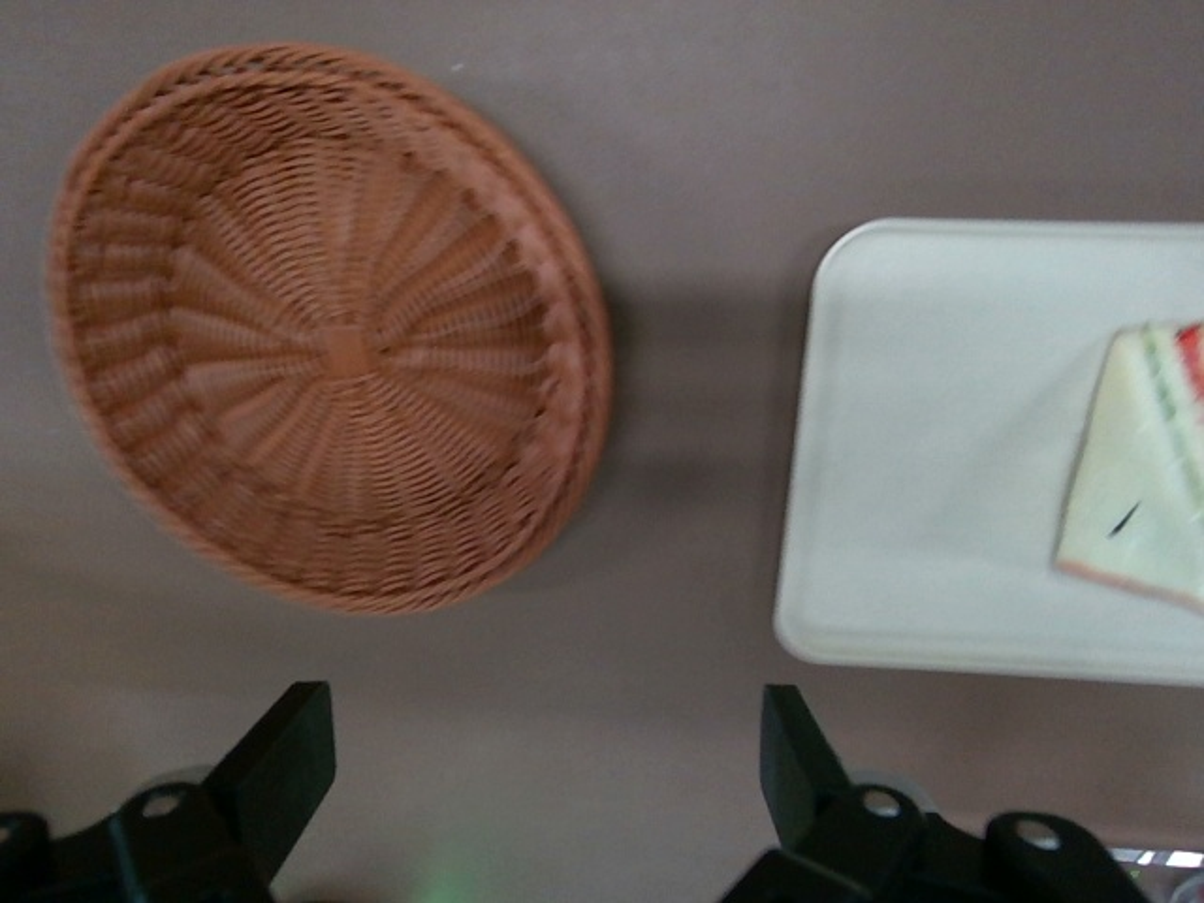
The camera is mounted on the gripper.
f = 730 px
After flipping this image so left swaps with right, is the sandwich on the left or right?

left

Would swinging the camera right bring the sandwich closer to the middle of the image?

yes

